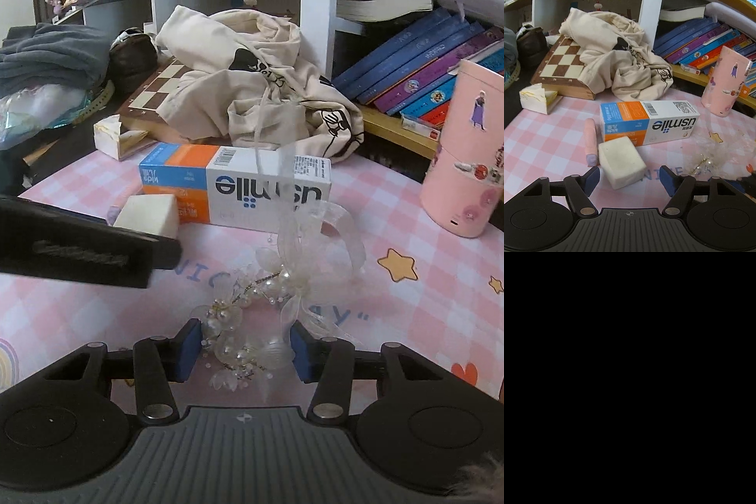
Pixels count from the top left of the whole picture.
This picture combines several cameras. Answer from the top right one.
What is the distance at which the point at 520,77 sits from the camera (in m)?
0.257

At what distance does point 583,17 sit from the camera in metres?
0.206

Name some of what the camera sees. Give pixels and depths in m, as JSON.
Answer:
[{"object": "white sponge block", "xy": [621, 162], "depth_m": 0.158}]

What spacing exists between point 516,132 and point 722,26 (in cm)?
56.9

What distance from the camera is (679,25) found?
0.331 metres

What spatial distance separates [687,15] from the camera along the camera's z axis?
0.266 metres

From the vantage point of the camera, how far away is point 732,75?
0.787 ft

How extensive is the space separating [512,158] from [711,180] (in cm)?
24.7

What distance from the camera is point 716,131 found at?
26.5 centimetres

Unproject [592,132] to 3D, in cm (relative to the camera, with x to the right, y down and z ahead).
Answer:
(-5.0, 0.8, 18.9)

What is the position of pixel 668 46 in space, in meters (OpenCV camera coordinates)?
(0.114, -0.239, 0.376)

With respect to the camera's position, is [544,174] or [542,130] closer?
[544,174]

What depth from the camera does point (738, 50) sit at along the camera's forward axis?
315 millimetres

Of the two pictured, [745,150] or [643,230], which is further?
[745,150]

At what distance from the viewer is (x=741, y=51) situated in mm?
313

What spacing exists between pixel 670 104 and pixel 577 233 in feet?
0.663

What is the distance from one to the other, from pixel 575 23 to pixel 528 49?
0.483 ft

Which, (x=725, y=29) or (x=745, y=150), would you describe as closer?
(x=745, y=150)
